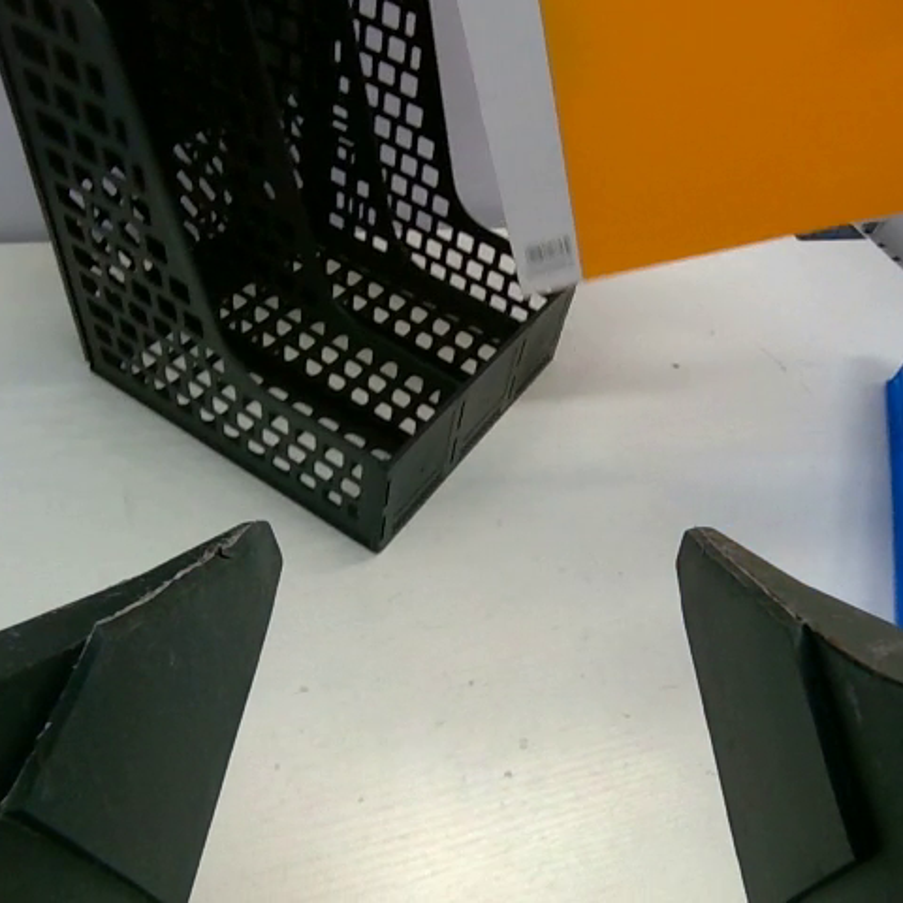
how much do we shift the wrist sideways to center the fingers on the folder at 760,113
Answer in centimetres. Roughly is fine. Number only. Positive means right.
13
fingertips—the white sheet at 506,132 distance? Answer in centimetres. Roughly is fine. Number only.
27
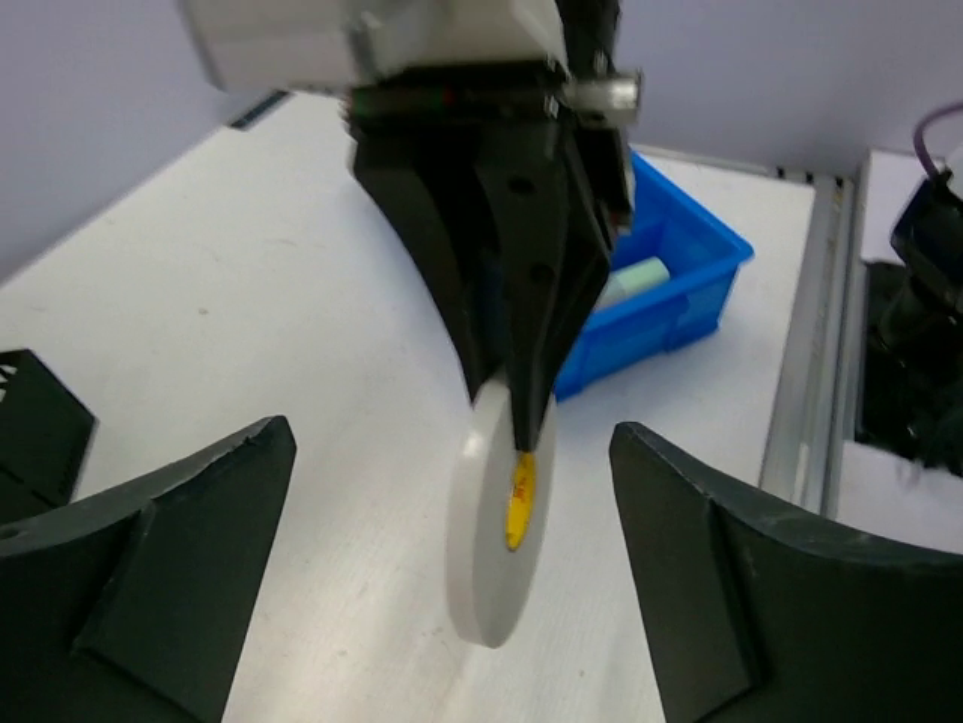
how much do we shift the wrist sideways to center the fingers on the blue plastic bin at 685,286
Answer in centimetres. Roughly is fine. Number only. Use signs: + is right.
16
